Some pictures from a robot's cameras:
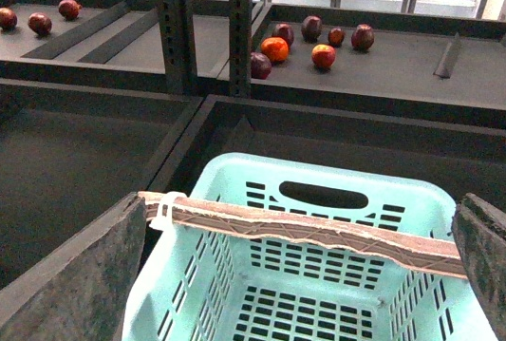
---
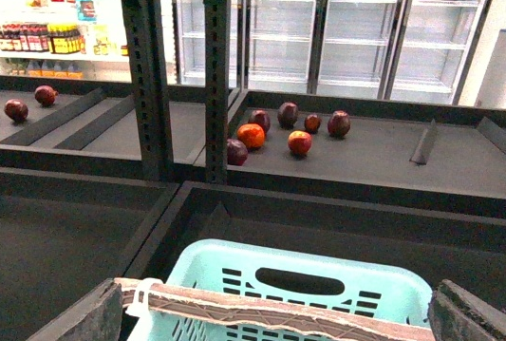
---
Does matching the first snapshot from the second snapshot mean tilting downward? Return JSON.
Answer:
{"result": "yes"}
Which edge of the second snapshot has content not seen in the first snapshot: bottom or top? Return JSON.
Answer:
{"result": "top"}
